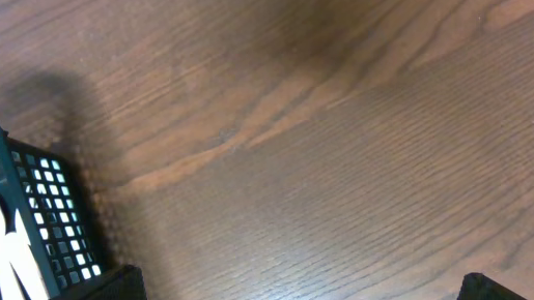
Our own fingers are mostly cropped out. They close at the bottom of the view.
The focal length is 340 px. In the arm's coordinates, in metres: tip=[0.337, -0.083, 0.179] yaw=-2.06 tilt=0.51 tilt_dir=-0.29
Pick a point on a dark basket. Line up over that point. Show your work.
Dark basket: at (28, 177)
Where the gripper would land: (324, 228)
Offset right in the image ≈ -0.217 m
Offset up in the image ≈ 0.042 m
Image right, in the arm's axes = (cos(yaw), sin(yaw)) = (cos(-2.06), sin(-2.06)) = (-0.470, -0.883)
Image up, in the arm's axes = (-sin(yaw), cos(yaw)) = (0.883, -0.470)
Move = offset right × image right + offset up × image up = -0.217 × (-0.470, -0.883) + 0.042 × (0.883, -0.470) = (0.139, 0.172) m
New position = tip + move = (0.337, -0.083) + (0.139, 0.172) = (0.476, 0.089) m
Length of the move = √(0.139² + 0.172²) = 0.221 m
Lined up before the move (within 0.02 m)? 0.221 ≥ 0.02, so no
